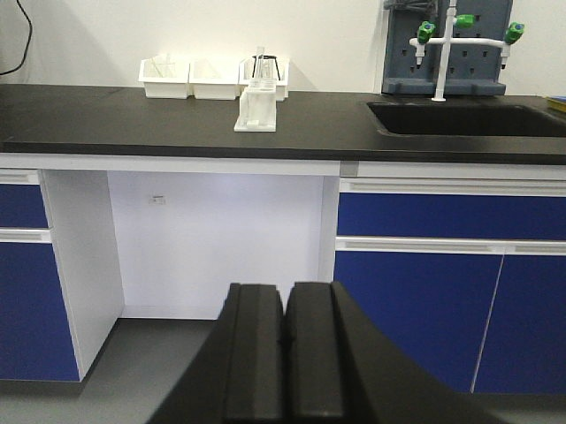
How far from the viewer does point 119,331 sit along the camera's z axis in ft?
4.792

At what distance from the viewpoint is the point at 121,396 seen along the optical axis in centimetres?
121.8

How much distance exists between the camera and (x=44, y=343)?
3.729 ft

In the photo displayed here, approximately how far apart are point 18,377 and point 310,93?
4.085ft

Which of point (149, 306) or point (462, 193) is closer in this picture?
point (462, 193)

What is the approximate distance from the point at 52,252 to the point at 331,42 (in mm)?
1106

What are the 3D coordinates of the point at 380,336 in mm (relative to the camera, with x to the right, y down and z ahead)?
(20, 28, 88)

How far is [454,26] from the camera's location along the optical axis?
137.6 cm

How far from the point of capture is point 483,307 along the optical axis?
1071 mm

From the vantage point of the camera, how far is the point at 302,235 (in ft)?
4.492

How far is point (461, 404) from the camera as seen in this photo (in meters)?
0.067

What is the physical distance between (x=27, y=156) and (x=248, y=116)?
48.5 centimetres

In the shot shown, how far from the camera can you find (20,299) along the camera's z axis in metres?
1.087

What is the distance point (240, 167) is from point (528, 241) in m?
0.677

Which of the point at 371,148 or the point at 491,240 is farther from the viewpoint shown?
the point at 491,240

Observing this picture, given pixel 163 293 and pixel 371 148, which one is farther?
pixel 163 293

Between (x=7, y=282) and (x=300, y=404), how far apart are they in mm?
1214

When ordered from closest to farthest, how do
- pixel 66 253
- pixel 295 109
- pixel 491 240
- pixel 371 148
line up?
pixel 371 148, pixel 491 240, pixel 66 253, pixel 295 109

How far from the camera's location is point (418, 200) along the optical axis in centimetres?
97.5

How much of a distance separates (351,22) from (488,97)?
53.7 centimetres

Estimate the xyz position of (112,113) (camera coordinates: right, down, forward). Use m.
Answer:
(-0.460, -0.228, 1.189)

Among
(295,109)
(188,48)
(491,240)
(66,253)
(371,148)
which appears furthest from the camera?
(188,48)

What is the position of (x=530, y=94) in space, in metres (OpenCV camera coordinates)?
(0.912, -0.383, 1.627)
